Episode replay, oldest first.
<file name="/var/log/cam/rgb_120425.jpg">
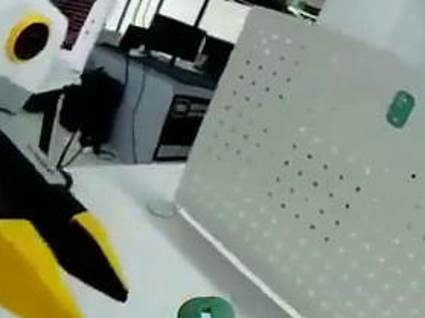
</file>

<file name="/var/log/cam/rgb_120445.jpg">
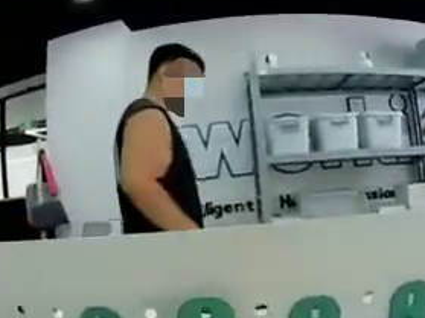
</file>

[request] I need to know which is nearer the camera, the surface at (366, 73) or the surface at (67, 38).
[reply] the surface at (366, 73)
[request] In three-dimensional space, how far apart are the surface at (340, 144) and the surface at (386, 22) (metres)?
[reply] about 1.63 meters
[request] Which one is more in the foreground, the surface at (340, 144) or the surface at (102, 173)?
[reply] the surface at (340, 144)
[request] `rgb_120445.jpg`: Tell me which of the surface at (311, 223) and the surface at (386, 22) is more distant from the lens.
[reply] the surface at (386, 22)
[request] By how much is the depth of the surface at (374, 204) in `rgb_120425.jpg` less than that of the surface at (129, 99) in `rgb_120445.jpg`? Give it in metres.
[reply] 2.22 meters
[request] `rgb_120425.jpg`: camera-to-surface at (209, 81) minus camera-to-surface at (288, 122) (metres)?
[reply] about 2.19 meters
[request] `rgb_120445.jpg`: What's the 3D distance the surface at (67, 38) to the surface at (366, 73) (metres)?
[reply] about 2.41 meters
